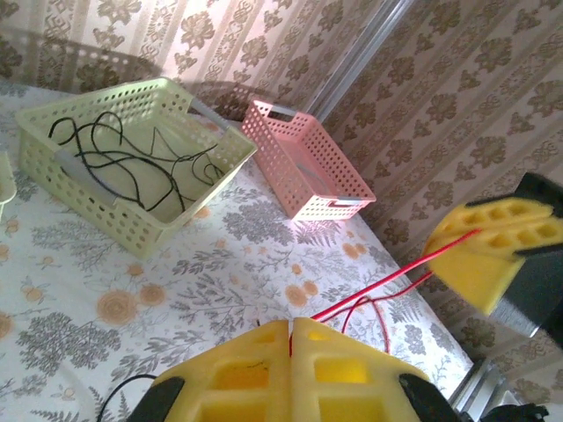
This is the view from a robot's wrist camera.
1. Moving sideways, through which edge could the pale green basket @ (x=159, y=103) leave the frame only after the longer trip: right or left?
right
2. Sweeping your eyes across from the right edge, would the wallpaper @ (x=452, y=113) be seen after or before the midpoint?
before
3. Suppose someone pokes the wallpaper so it slides left in the picture; does it go toward the centre or away from the centre of the frame?
toward the centre
